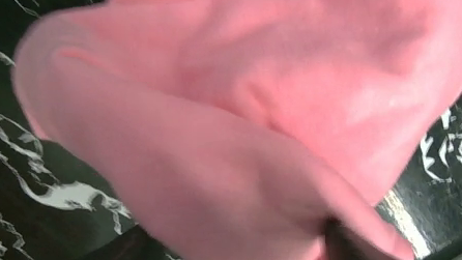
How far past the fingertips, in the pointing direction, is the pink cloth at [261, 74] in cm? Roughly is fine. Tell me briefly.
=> 4 cm along the approach axis.
